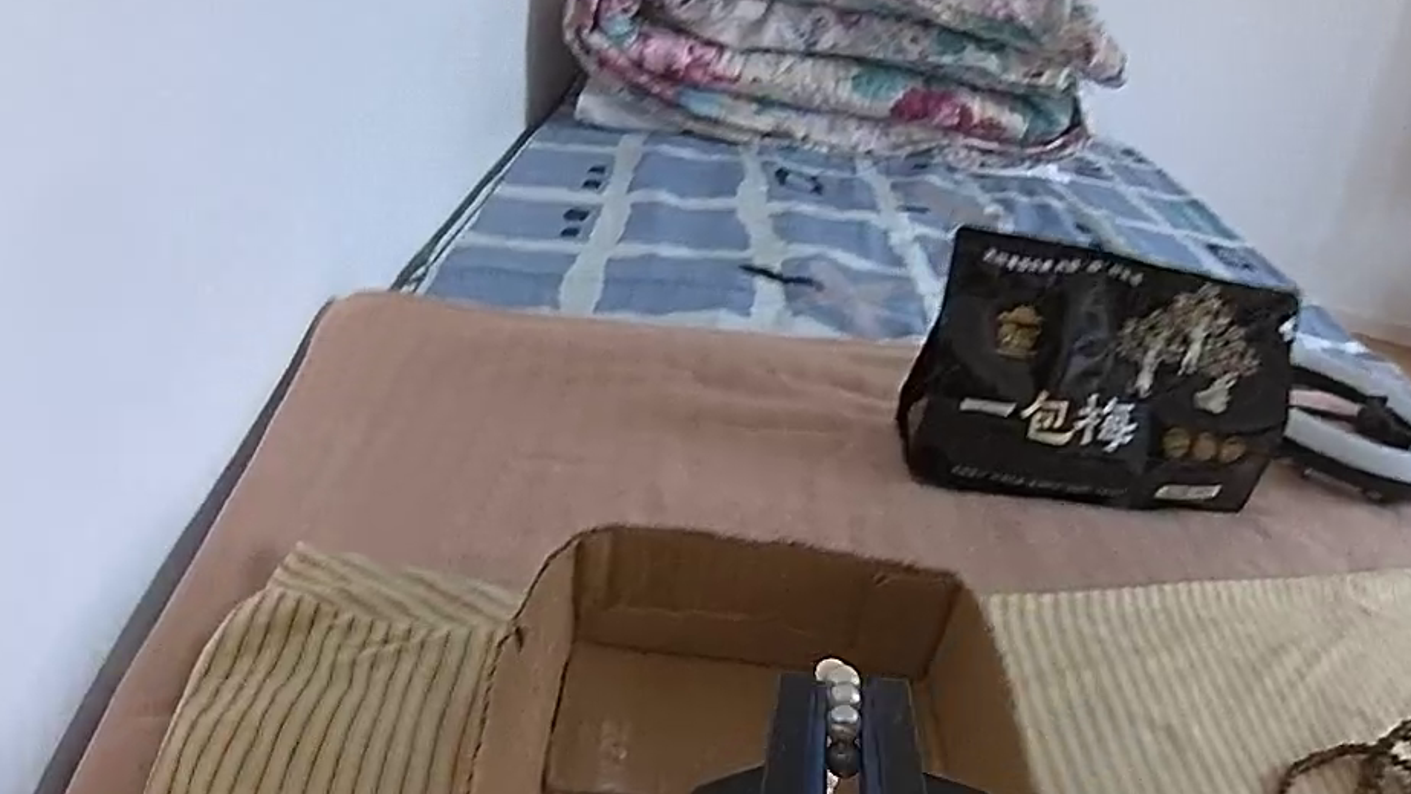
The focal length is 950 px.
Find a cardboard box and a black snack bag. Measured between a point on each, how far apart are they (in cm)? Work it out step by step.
Cardboard box: at (648, 649), depth ≈ 38.3 cm
Black snack bag: at (1073, 374), depth ≈ 52.9 cm
Offset across the image ≈ 25.0 cm
Depth offset = 52.9 − 38.3 = 14.6 cm
Total distance = √(offset across the image² + depth offset²) = √(25.0² + 14.6²) = 29.0 cm
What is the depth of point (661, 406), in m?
0.564
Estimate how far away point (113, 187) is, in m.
0.299
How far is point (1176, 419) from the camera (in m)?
0.545
